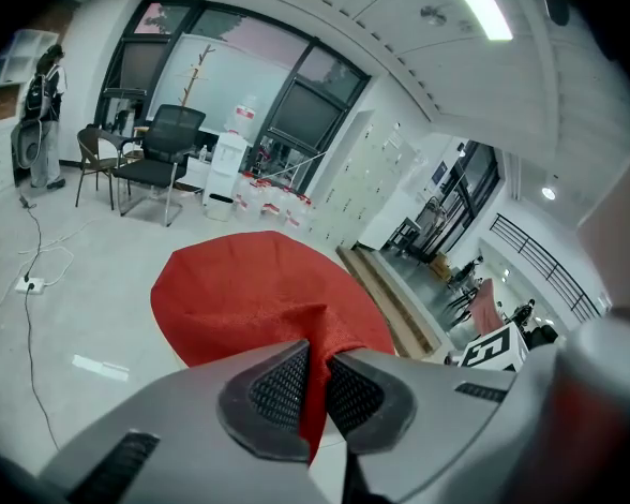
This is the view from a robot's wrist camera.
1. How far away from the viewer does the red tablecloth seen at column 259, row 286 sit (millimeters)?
Approx. 277 millimeters.
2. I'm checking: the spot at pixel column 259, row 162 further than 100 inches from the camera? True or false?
False.
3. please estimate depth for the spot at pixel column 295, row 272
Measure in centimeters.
Approx. 36.4 centimeters.
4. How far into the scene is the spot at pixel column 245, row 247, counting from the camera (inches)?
Approx. 13.6 inches.
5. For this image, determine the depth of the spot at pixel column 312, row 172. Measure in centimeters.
Approx. 233.7 centimeters.
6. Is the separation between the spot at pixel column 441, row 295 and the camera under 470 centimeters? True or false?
True.
